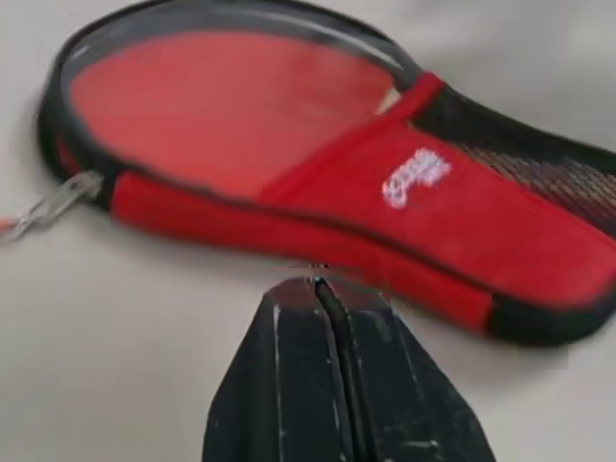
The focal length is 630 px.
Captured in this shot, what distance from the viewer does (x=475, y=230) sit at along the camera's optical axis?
0.214 m

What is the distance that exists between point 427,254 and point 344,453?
148mm

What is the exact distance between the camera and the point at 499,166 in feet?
0.794

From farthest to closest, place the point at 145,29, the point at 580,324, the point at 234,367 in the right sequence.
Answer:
the point at 145,29
the point at 580,324
the point at 234,367

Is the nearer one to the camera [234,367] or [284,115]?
[234,367]

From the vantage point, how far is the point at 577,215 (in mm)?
225

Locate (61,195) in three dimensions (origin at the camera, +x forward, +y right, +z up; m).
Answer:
(0.221, -0.089, 0.013)

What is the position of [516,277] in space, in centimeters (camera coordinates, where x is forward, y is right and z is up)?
(20.1, 6.5, -1.5)

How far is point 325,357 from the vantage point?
7.0 cm

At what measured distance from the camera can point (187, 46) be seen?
0.930ft

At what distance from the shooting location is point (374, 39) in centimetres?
30.8

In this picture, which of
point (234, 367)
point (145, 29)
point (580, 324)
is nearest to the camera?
point (234, 367)

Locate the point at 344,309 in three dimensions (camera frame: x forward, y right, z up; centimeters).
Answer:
(7.9, 0.4, -1.0)

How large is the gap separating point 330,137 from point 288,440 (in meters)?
0.193

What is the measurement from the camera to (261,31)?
0.304m

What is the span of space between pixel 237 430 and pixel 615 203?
206 mm

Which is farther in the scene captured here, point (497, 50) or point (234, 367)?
point (497, 50)

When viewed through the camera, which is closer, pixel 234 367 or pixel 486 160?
pixel 234 367

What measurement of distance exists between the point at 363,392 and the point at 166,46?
0.797 feet

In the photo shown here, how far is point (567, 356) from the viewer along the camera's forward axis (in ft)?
0.693

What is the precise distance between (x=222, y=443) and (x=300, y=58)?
249 millimetres

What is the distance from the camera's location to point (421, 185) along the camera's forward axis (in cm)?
22.4
